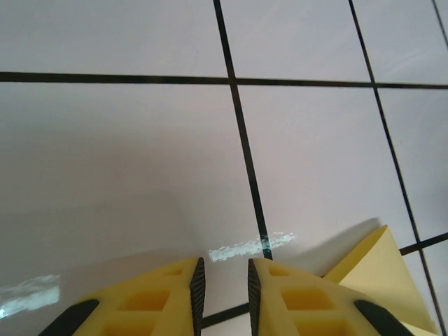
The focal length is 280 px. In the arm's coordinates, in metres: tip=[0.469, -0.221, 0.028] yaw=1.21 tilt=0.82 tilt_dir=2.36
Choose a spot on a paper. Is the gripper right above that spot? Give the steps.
Paper: at (381, 269)
Going straight down, the gripper lands at: (208, 266)
Gap right in the picture ≈ 0.089 m
Gap up in the picture ≈ -0.004 m
Picture right, in the arm's axes = (cos(yaw), sin(yaw)) = (cos(1.21), sin(1.21)) = (0.353, 0.936)
Picture up, in the arm's axes = (-sin(yaw), cos(yaw)) = (-0.936, 0.353)
Move = gap right · picture right + gap up · picture up = 0.089 · (0.353, 0.936) + (-0.004) · (-0.936, 0.353) = (0.035, 0.082) m
Target = tip + move = (0.469, -0.221) + (0.035, 0.082) = (0.504, -0.139) m
Length of the move = √(0.035² + 0.082²) = 0.089 m
Lined up (within 0.02 m)? 0.089 ≥ 0.02, so no
